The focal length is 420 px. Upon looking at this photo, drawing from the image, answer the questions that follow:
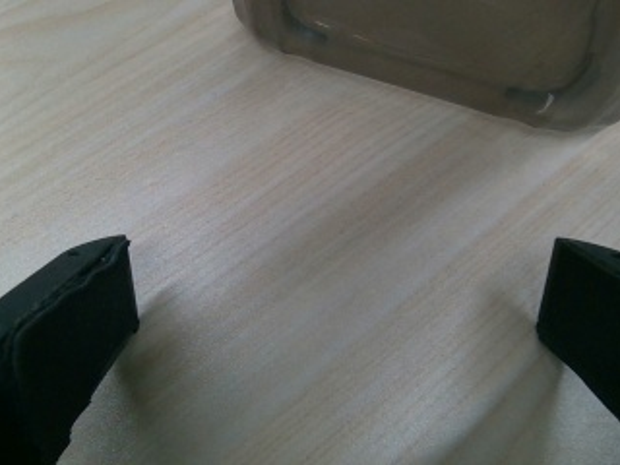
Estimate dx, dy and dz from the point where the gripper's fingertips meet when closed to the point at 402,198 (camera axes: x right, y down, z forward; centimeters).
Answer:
(1.7, -1.5, 0.0)

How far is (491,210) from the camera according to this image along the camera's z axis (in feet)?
0.367

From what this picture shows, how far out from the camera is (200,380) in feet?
0.299

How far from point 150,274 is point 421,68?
0.101 m

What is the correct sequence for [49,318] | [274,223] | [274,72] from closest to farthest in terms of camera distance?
[49,318] < [274,223] < [274,72]

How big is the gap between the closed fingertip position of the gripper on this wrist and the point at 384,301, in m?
0.019

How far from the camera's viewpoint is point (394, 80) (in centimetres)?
13.2

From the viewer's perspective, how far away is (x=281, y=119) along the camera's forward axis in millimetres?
124

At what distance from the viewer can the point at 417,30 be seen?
138 mm

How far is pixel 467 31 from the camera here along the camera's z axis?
0.137 m

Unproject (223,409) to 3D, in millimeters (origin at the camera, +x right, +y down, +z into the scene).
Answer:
(-18, 38, 89)

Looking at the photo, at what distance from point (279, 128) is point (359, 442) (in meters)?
0.084

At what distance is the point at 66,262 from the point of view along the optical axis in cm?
7.2

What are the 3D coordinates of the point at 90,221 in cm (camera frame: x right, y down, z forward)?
(-5.8, -0.3, 10.7)

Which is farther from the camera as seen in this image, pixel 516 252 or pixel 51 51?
pixel 51 51

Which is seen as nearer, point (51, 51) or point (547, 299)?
point (547, 299)

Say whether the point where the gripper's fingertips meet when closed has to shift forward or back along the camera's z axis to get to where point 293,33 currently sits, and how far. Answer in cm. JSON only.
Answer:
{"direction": "forward", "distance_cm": 2.4}

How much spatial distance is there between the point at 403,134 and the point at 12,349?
0.344ft

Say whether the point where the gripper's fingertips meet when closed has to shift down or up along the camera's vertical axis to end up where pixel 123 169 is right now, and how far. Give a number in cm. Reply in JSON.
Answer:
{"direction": "up", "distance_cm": 2.4}

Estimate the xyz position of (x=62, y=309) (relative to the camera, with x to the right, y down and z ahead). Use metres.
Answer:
(-0.038, 0.012, 0.063)

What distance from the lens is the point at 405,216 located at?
111mm

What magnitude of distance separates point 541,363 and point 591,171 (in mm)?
58

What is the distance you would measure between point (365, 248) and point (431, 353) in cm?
2.9

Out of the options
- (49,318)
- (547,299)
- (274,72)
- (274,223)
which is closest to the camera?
(49,318)

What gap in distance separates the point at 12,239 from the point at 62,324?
0.058 meters

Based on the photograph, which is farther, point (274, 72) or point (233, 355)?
point (274, 72)

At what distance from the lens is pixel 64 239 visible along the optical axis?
10.5 centimetres
